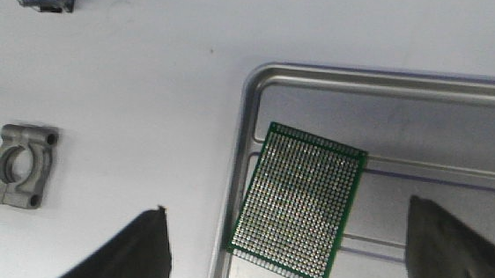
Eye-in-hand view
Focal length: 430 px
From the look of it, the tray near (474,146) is 23.4 cm from the camera.
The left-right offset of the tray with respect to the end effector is 10.0 cm to the right.
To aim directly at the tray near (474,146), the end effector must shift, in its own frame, down.
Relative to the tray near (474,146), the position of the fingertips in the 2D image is lower.
